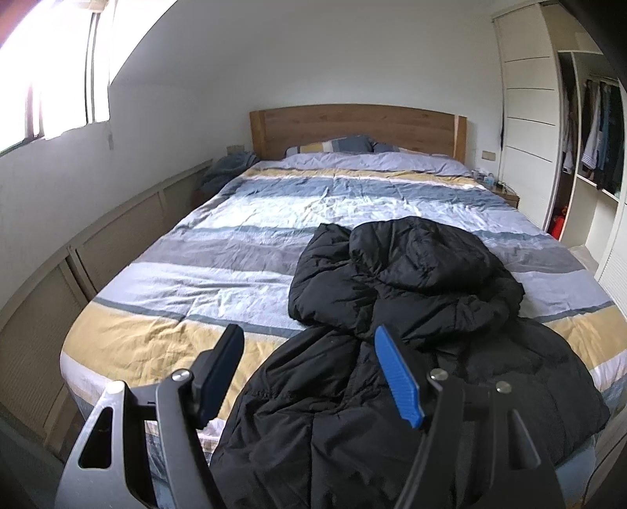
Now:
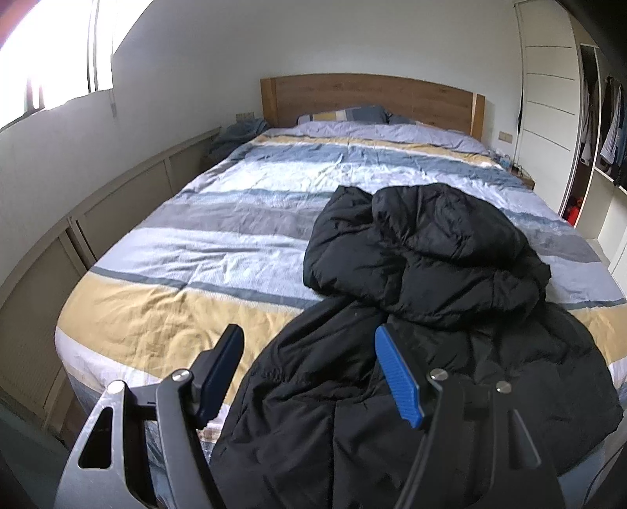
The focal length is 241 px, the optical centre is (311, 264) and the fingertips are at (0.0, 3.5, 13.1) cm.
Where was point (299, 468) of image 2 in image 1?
[282, 464]
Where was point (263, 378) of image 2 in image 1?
[254, 396]
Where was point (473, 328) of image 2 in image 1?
[438, 349]
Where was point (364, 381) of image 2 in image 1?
[338, 397]
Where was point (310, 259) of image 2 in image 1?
[293, 294]
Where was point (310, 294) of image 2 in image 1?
[295, 325]
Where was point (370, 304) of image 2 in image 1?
[345, 333]
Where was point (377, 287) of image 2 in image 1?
[350, 318]
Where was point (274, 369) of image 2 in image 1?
[263, 389]
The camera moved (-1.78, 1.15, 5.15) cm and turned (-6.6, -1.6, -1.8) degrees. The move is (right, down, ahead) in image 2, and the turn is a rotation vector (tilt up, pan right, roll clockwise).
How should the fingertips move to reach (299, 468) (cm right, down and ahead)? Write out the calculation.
Match in image 1: (282, 464)
Lens distortion: too large to triangulate
Estimated depth ≈ 13.2 cm
Right of the camera ≈ -0.9 cm
Down from the camera ≈ 15.5 cm
From the fingertips = (right, down, depth) - fingertips = (-0.9, 15.5, 13.2) - (0.0, 3.5, 13.1) = (-0.9, 12.0, 0.1) cm
Is that point where the fingertips would close? no
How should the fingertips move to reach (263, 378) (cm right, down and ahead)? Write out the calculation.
Match in image 1: (254, 396)
Lens distortion: too large to triangulate
Estimated depth ≈ 22.9 cm
Right of the camera ≈ -5.0 cm
Down from the camera ≈ 12.0 cm
From the fingertips = (right, down, depth) - fingertips = (-5.0, 12.0, 22.9) - (0.0, 3.5, 13.1) = (-5.0, 8.5, 9.8) cm
Is that point where the fingertips would close? no
